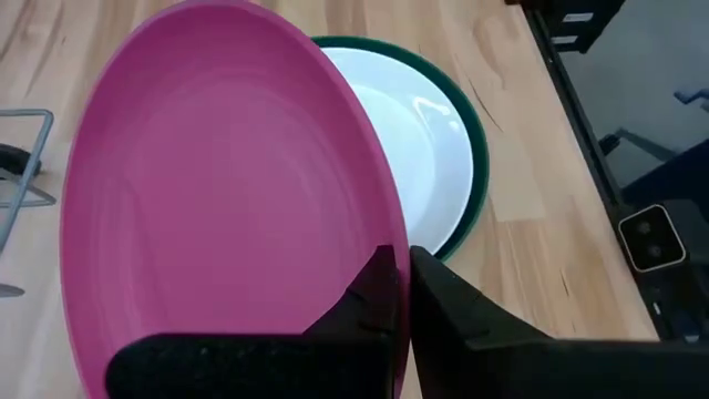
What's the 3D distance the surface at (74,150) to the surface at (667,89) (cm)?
approximately 159.1cm
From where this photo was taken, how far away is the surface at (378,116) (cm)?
approximately 33.6cm
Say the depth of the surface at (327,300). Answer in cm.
approximately 13.2cm
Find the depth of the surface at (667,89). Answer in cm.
approximately 118.6cm
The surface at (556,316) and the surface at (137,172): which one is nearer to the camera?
the surface at (137,172)
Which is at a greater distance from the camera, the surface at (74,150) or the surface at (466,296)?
the surface at (74,150)
